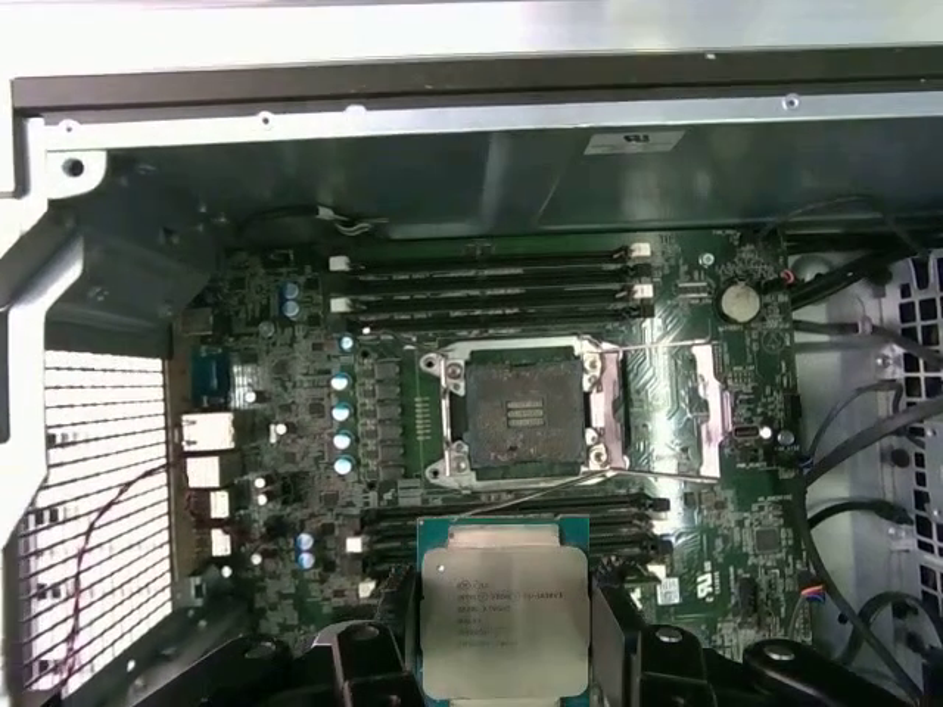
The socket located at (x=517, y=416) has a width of 3.4 inches.
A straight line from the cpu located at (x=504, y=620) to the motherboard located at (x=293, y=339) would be 7.6 inches long.
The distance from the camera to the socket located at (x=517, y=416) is 11.7 inches.
